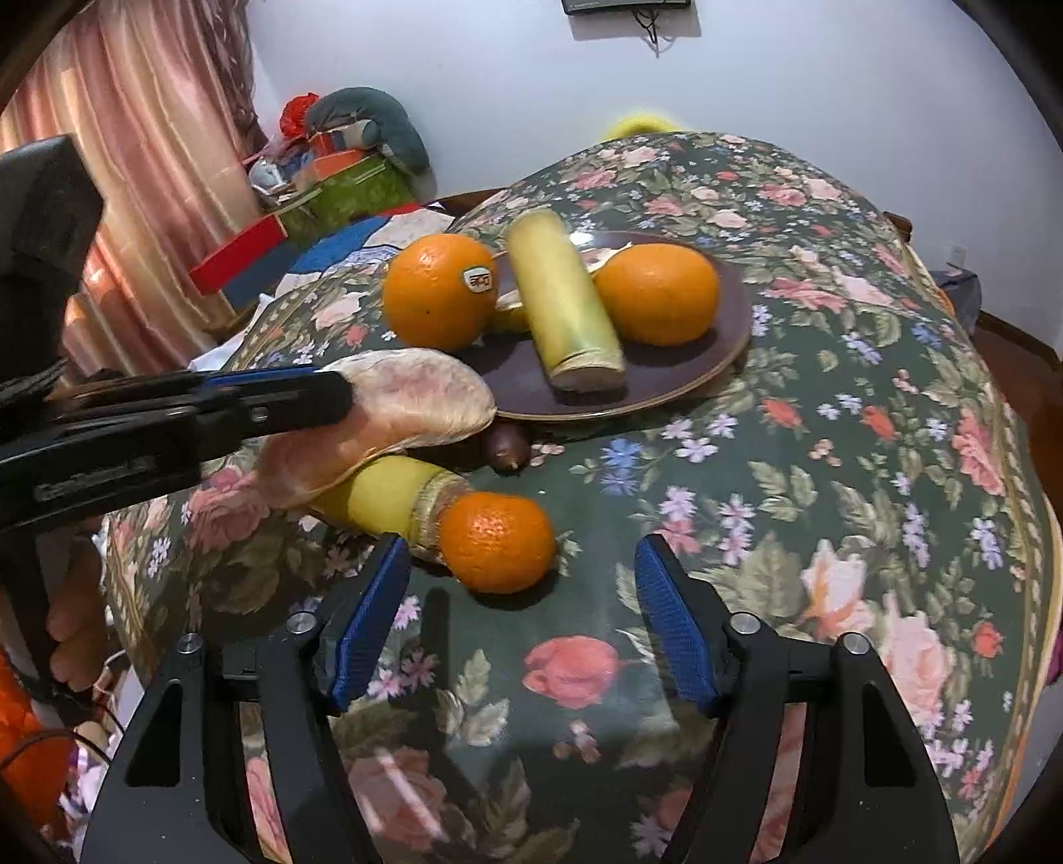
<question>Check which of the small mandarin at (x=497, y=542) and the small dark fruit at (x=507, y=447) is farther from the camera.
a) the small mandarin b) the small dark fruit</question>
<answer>b)</answer>
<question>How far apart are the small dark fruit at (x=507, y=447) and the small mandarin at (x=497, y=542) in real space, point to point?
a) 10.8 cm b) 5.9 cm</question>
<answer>b)</answer>
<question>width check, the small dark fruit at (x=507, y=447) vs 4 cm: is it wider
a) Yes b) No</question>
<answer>b)</answer>
